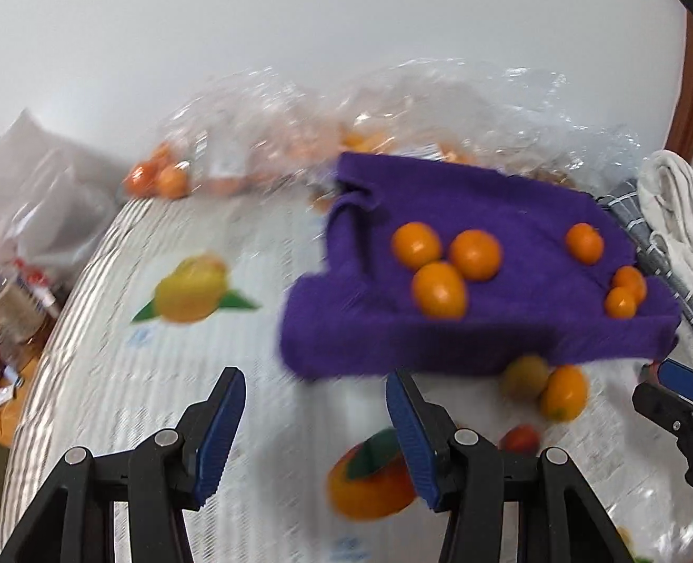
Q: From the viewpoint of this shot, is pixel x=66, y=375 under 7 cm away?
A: No.
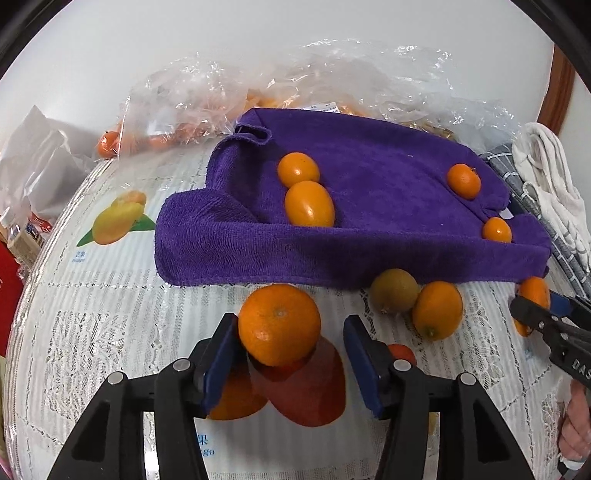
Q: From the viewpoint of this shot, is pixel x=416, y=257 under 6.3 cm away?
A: No.
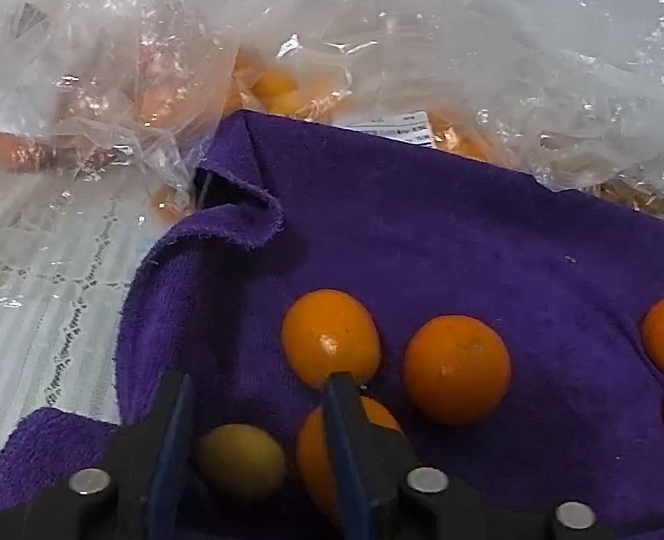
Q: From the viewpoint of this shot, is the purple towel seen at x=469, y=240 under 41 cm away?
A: Yes.
